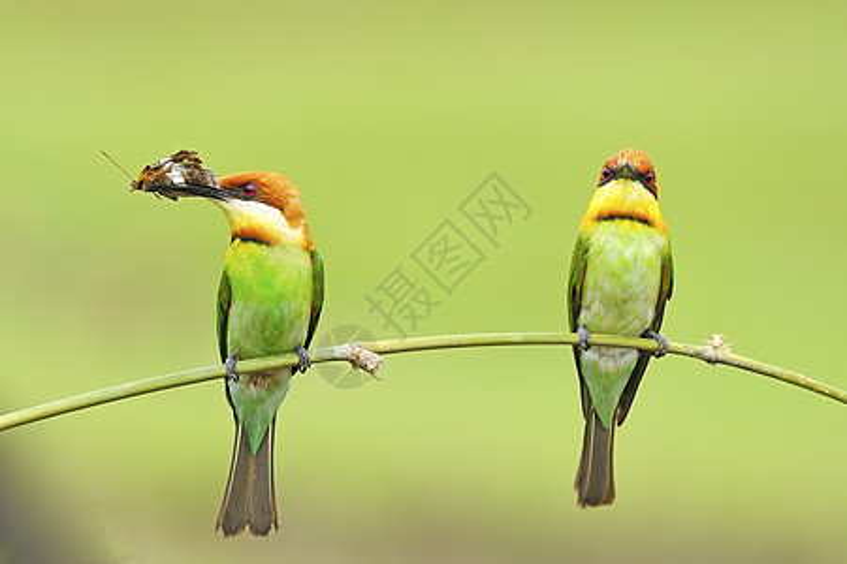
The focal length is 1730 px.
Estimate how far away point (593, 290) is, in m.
1.04
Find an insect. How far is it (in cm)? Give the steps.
Position in the image: (172, 173)
Edge pixels: (108, 158), (213, 173)
Size in pixels = √((213 − 108)² + (173 − 158)²) = 106 px
Real size ≈ 4.6 cm
Depth = focal length × real size / size in pixels = 1730 × 4.6 / 106 = 75.1 cm
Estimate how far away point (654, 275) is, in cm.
102.1
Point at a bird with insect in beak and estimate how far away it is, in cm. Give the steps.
Position in the image: (253, 313)
Edge pixels: (245, 173), (268, 531)
Size in pixels = √((268 − 245)² + (531 − 173)²) = 359 px
Real size ≈ 17.7 cm
Depth = focal length × real size / size in pixels = 1730 × 17.7 / 359 = 85.3 cm
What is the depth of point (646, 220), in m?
0.95
